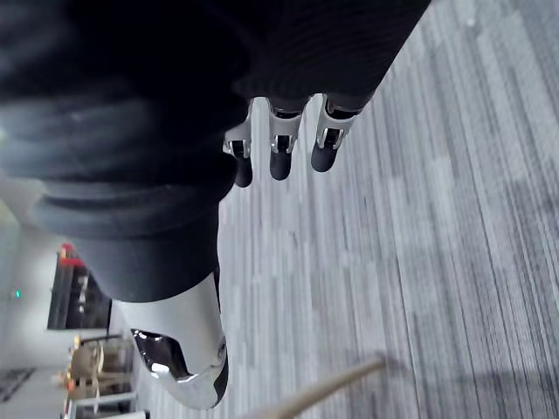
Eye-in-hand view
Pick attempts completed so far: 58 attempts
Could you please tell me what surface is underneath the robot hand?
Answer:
A grey plank floor
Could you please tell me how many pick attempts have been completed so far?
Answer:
58 attempts
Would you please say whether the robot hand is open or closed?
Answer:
The robot hand is open, with its fingers and thumb apart.
Determine the distance from the grey plank floor seen at <420, 218> to pixel <457, 273>.
Answer:
About 14.4 cm.
how about the grey plank floor seen at <420, 218>, is it farther than 90 cm from the camera
Write 1 for yes and 0 for no.
Answer:
0
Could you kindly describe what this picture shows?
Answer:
A robot hand with a dark covering and white and black fingers is held over a grey plank floor, with a blurry tan stick-like object below and furniture in the background.
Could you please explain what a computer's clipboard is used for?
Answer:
It temporarily holds copied or cut data so that it can be pasted elsewhere.
Pixel <250, 339> from pixel <282, 125>, distance?
Answer:
It's about 128.9 cm.
